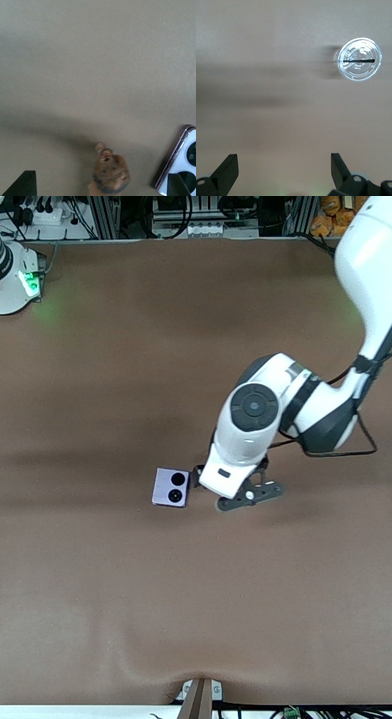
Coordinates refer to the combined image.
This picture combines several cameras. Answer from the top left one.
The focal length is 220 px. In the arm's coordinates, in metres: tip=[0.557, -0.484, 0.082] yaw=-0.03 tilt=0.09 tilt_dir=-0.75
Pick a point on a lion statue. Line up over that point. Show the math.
Lion statue: pixel (109, 175)
Where the gripper would land: (101, 164)
Gap right in the picture: about 0.006 m
Gap up in the picture: about -0.007 m
Picture right, in the arm's axes = (cos(yaw), sin(yaw)) = (cos(-0.03), sin(-0.03)) = (1.000, -0.030)
Picture up, in the arm's axes = (-sin(yaw), cos(yaw)) = (0.030, 1.000)
Move = gap right * picture right + gap up * picture up = 0.006 * (1.000, -0.030) + (-0.007) * (0.030, 1.000) = (0.006, -0.007) m
Target = tip + move = (0.557, -0.484) + (0.006, -0.007) = (0.563, -0.491) m
Length of the move = sqrt(0.006^2 + (-0.007)^2) = 0.009 m
Already lined up (within 0.02 m)? 0.009 < 0.02, so yes
